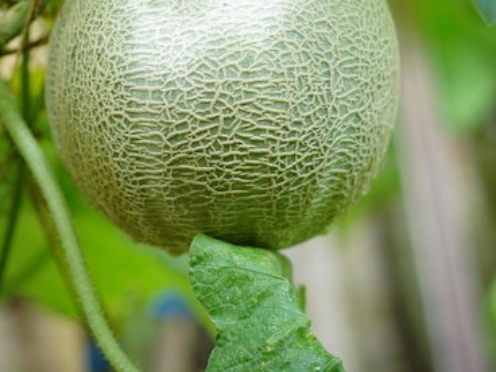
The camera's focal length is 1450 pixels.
Q1. Length of the straight line joining the green stem at column 68, row 231 and the cantaloupe melon at column 223, row 80 (cm)? Format: JSON
A1. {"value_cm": 9.5}

